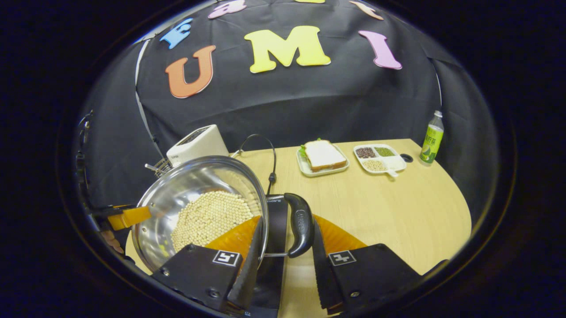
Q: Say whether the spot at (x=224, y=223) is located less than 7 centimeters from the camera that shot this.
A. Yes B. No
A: B
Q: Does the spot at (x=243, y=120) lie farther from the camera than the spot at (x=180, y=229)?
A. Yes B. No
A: A
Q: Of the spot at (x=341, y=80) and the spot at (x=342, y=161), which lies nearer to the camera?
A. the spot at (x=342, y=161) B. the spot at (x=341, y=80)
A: A
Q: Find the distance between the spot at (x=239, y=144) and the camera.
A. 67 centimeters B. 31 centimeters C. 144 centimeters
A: A
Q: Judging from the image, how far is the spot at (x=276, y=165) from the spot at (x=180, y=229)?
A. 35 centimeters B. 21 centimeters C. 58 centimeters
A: A
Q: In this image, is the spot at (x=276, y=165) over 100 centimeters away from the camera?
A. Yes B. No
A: B
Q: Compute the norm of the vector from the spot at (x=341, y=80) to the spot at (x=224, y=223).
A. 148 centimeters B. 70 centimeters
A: B
